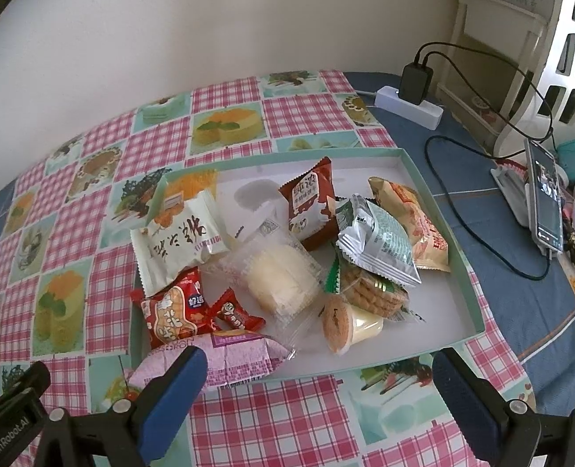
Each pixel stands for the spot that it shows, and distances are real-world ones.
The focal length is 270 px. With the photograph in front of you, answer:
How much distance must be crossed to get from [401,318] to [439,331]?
0.126 ft

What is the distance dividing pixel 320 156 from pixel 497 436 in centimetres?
30.4

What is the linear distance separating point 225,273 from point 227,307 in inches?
1.06

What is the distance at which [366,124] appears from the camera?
386 millimetres

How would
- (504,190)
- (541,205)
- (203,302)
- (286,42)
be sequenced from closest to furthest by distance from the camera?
(203,302)
(541,205)
(504,190)
(286,42)

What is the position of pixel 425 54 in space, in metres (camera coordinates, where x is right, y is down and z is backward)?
(0.303, -0.440, -0.478)

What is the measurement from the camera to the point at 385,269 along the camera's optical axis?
0.173 m

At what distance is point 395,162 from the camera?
31.5 centimetres

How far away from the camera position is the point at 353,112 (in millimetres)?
409

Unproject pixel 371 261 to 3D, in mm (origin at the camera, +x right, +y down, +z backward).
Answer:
(55, 18, -174)

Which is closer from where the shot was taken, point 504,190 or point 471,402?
point 471,402

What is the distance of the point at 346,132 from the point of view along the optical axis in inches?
14.61

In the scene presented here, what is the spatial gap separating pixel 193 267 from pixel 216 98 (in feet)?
1.183

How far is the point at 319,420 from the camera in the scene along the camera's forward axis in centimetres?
16.2

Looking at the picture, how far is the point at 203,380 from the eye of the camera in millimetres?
94

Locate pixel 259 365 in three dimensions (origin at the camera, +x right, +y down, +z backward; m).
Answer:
(-0.018, 0.077, -0.146)

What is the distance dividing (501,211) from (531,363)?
204 mm

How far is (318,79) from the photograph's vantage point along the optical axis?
1.529 ft

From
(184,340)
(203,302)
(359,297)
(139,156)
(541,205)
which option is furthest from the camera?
(139,156)

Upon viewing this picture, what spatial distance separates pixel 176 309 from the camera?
19.0 cm

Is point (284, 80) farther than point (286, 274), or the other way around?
point (284, 80)

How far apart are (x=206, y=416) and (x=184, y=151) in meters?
0.341
